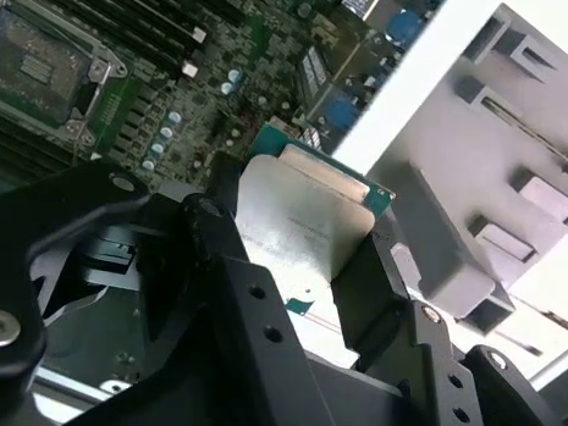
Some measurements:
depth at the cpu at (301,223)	14 centimeters
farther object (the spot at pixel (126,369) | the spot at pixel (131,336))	the spot at pixel (131,336)
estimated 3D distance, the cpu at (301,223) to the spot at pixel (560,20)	29 centimeters
